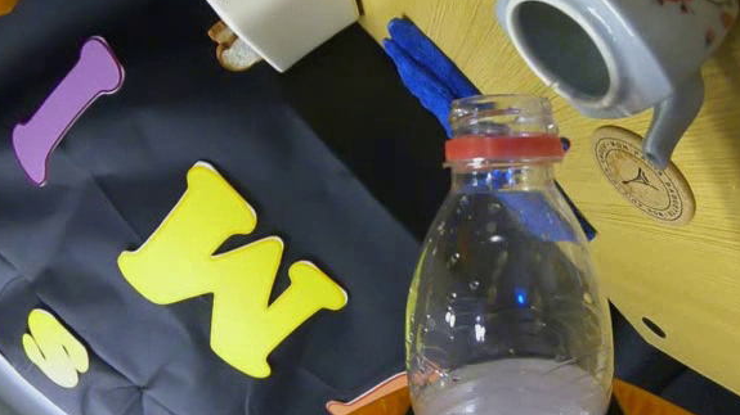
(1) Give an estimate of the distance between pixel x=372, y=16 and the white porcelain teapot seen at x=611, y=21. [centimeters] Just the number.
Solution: 48.8
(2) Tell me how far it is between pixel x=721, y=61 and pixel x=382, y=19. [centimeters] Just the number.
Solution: 44.2
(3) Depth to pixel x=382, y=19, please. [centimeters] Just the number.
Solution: 48.0
